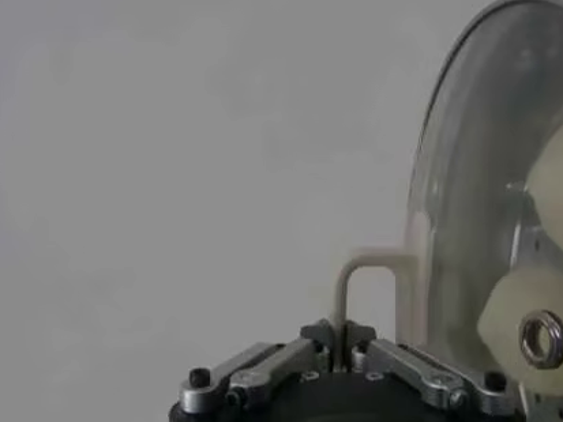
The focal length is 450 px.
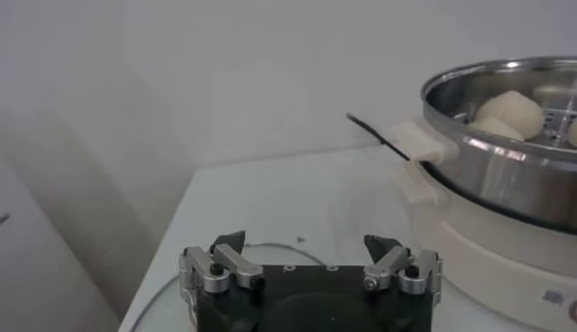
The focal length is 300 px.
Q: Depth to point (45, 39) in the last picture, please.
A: Approximately 0.553 m.
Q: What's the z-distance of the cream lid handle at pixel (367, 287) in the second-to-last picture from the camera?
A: About 0.520 m from the camera.
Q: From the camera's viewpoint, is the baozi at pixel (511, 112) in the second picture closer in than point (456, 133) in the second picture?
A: no
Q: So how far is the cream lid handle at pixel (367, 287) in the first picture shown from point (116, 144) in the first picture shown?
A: Around 0.339 m, point to point.
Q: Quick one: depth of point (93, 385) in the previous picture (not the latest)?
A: 0.522 m or so.
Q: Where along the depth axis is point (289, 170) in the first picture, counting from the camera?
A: The depth is 0.529 m.
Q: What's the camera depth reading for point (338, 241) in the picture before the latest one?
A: 0.523 m or so.
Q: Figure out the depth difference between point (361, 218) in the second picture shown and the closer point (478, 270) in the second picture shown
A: Around 0.172 m, I think.
